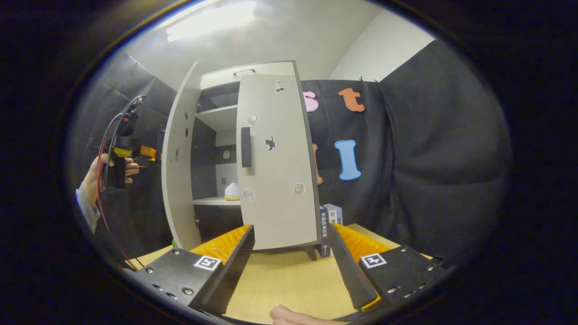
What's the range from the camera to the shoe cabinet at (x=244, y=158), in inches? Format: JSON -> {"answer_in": 17.6}
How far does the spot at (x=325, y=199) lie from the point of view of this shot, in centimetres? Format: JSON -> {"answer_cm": 95.2}
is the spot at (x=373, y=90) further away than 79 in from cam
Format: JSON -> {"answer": false}
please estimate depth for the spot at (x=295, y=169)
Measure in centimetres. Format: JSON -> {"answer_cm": 48.7}
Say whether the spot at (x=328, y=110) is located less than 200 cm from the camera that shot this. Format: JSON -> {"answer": true}
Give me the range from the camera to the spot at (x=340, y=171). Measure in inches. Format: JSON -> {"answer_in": 38.0}
